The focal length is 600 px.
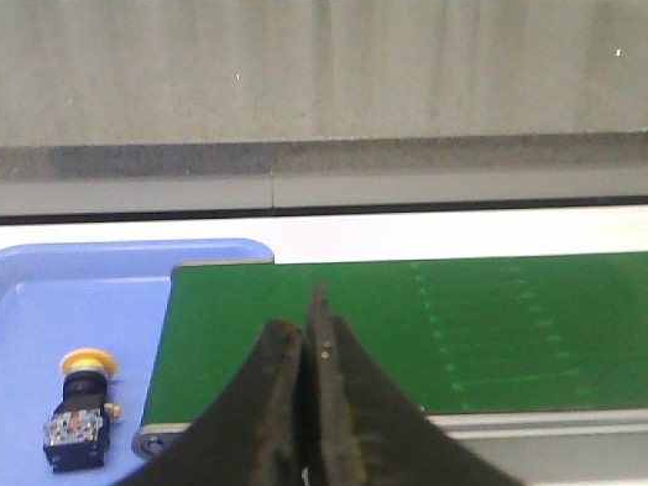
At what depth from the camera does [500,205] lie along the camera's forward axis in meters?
0.66

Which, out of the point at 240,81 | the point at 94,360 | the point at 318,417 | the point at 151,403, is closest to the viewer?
the point at 318,417

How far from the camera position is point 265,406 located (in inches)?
3.30

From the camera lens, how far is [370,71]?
2.529 feet

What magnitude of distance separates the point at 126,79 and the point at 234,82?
133 mm

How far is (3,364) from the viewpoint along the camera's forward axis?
1.536 feet

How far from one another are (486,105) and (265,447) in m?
0.65

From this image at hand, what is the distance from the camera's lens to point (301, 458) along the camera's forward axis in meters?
0.10

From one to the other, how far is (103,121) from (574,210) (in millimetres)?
508

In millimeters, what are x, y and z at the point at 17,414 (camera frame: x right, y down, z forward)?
(-216, 121, 429)

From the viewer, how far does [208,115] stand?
0.64 m

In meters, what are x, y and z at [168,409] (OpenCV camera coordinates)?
(-0.090, 0.096, 0.353)

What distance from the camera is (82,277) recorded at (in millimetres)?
548

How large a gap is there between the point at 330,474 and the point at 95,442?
0.35m

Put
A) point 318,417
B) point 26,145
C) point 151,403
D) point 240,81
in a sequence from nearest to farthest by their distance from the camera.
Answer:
point 318,417 < point 151,403 < point 26,145 < point 240,81

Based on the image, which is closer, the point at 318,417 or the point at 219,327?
the point at 318,417

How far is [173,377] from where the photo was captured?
14.71 inches

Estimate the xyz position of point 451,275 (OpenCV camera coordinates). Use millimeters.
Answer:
(95, 24, 458)

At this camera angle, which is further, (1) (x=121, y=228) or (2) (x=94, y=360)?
(1) (x=121, y=228)

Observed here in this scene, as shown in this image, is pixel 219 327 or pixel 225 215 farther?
pixel 225 215

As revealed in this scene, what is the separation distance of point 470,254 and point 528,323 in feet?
0.61

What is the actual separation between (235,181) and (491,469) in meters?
0.57

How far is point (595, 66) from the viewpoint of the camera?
770 millimetres
